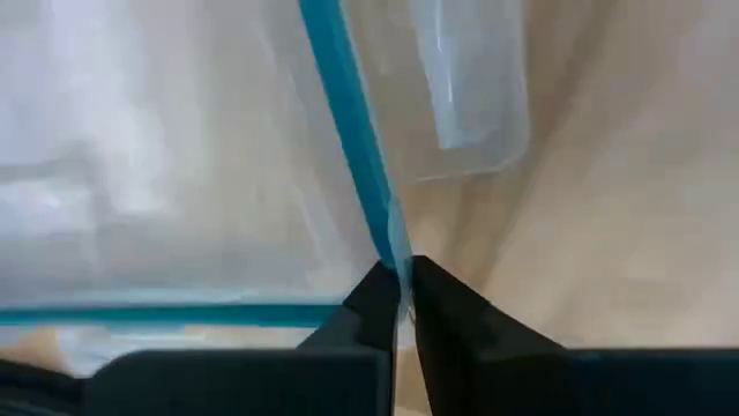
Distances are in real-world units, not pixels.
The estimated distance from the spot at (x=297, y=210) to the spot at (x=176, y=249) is 5.8 cm.
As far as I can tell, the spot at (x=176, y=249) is 15.0 cm from the camera.
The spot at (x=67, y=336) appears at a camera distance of 19.6 cm.
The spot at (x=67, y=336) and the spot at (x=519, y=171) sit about 23.5 cm from each other.
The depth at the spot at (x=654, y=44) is 9.0 cm.
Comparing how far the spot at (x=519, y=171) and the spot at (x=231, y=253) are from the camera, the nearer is the spot at (x=519, y=171).
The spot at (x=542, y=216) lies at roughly 11.8 cm from the camera.
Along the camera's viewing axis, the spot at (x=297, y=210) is 13.1 cm out.
